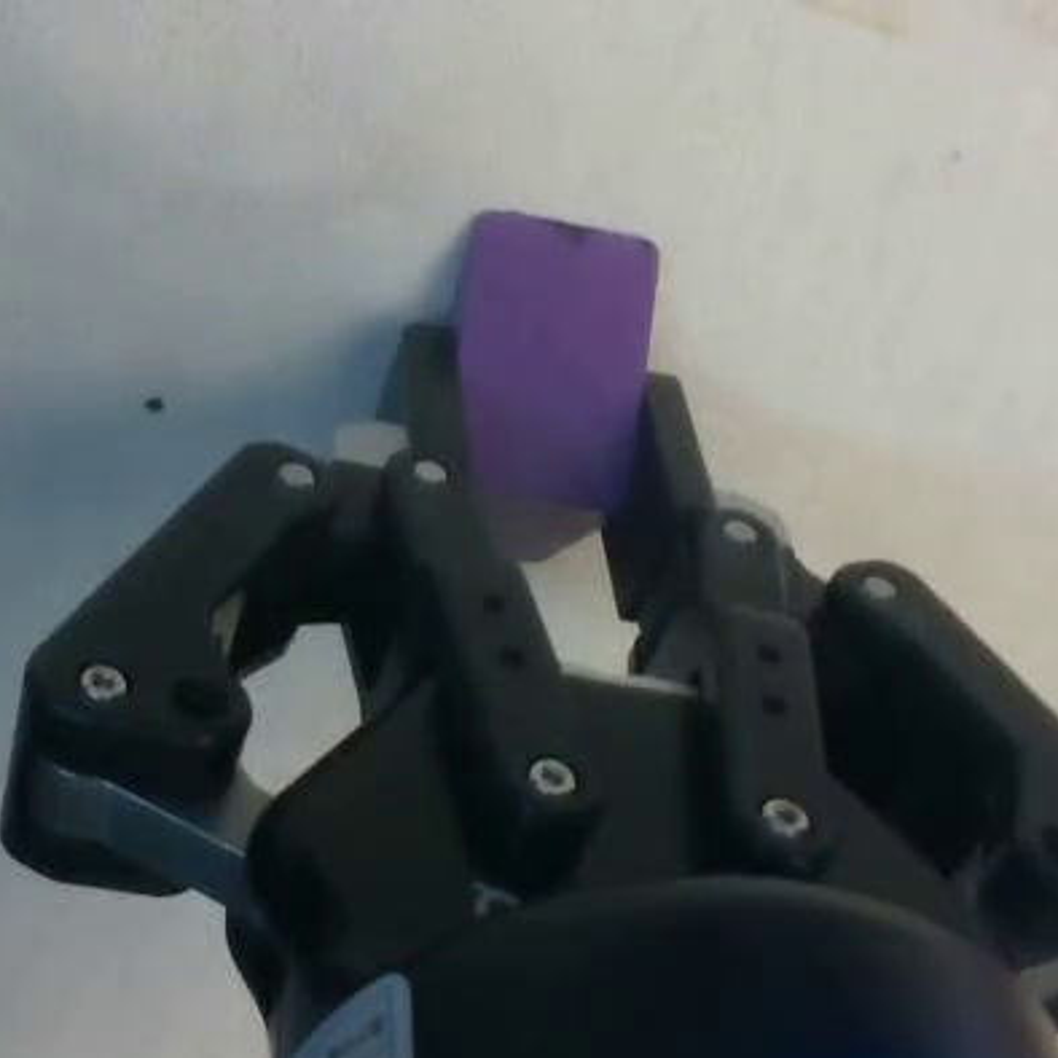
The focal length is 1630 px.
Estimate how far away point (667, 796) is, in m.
0.147
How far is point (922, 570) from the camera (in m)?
0.287
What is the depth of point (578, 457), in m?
0.235
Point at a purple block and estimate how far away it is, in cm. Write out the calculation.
Location: (554, 302)
Edge pixels: (460, 347), (646, 374)
Size in the image = sqrt((646 - 460)**2 + (374 - 347)**2) = 188 px
True size ~ 2.7 cm
Distance from the camera = focal length * true size / size in the image = 1630 * 2.7 / 188 = 23.4 cm
